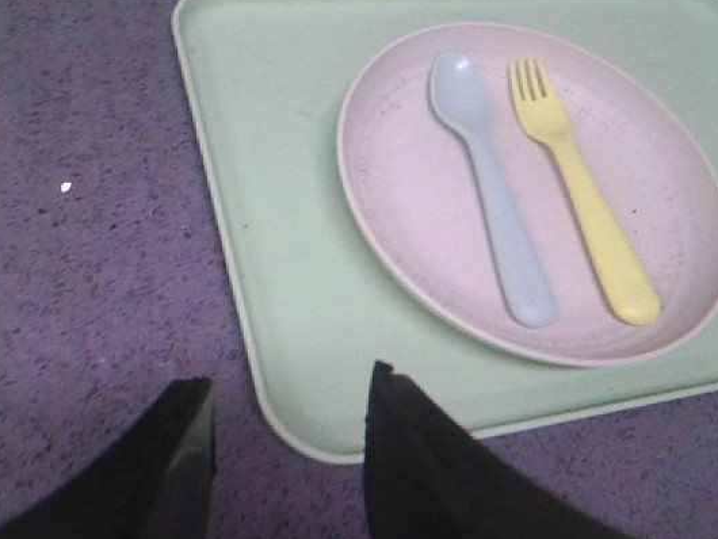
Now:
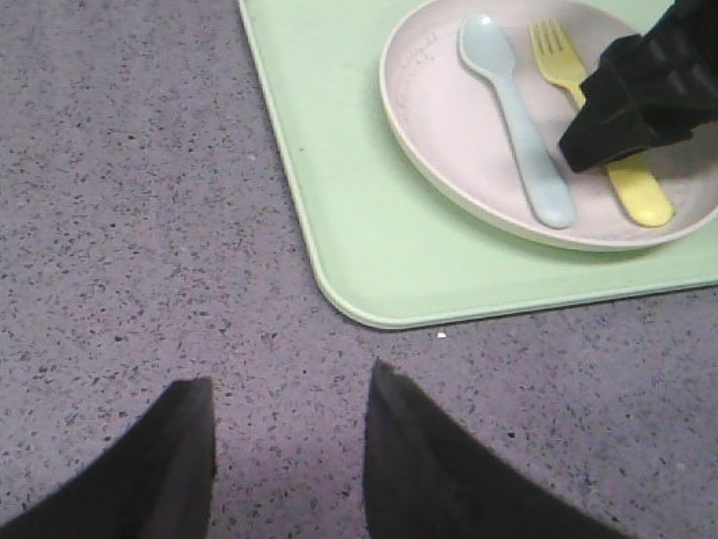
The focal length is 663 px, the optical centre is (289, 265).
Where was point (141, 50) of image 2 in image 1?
[56, 92]
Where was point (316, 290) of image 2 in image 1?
[257, 411]
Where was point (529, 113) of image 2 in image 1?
[505, 179]
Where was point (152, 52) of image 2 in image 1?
[69, 93]
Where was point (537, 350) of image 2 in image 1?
hidden
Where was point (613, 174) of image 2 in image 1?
[596, 255]
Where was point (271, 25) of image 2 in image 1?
[214, 58]
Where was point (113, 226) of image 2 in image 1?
[14, 335]
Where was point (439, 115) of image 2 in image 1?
[404, 179]
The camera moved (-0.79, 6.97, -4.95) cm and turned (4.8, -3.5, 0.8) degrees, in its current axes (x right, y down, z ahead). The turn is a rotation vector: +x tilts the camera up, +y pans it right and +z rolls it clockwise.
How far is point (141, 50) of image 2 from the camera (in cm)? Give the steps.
Same point in image 1: (56, 92)
Lens distortion: small
Without the rotation = (56, 92) rotated by (-4.8, 3.5, -0.8) degrees = (102, 156)
Parallax in y = 156 − 50 = 106 px
Pixels from centre = 156 − 265 = -109 px
Depth = (focal length × move down − pixels from centre × move ahead) ÷ parallax = (663 × 6.97 − (-109) × (-4.95)) ÷ 106 = (4621.11 − 539.55) ÷ 106 = 4081.56 ÷ 106 = 38.5 cm
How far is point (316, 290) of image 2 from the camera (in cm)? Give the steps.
Same point in image 1: (257, 411)
Lens distortion: small
Without the rotation = (257, 411) rotated by (-4.8, 3.5, -0.8) degrees = (300, 470)
Parallax in y = 470 − 290 = 180 px
Pixels from centre = 470 − 265 = 205 px
Depth = (focal length × move down − pixels from centre × move ahead) ÷ parallax = (663 × 6.97 − 205 × (-4.95)) ÷ 180 = (4621.11 − (-1014.75)) ÷ 180 = 5635.86 ÷ 180 = 31.3 cm
